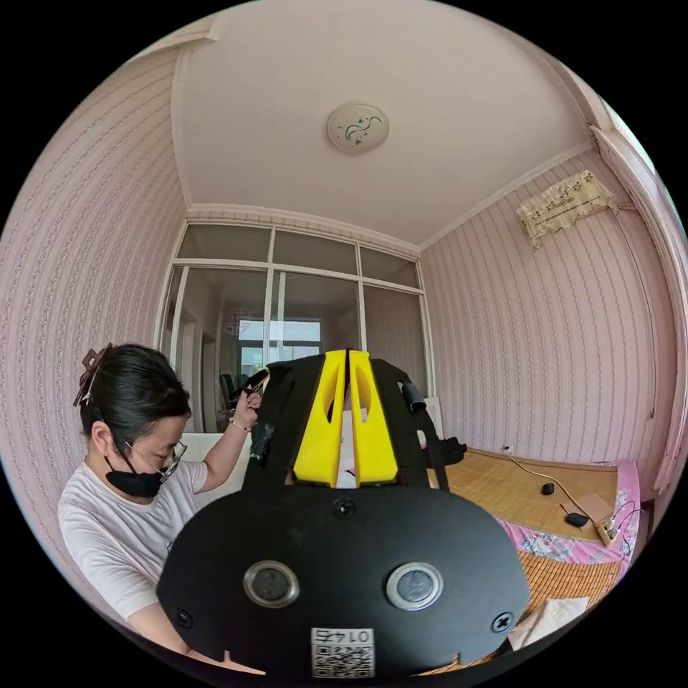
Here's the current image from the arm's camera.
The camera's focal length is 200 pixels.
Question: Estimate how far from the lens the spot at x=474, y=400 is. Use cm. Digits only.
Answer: 176.1

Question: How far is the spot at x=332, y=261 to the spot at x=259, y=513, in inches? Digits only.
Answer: 86.5

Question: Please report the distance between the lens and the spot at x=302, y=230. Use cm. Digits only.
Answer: 182.5

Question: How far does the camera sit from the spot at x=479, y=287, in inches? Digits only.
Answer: 67.4

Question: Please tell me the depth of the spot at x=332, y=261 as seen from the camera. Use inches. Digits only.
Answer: 78.8

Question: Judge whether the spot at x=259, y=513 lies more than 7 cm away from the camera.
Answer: no

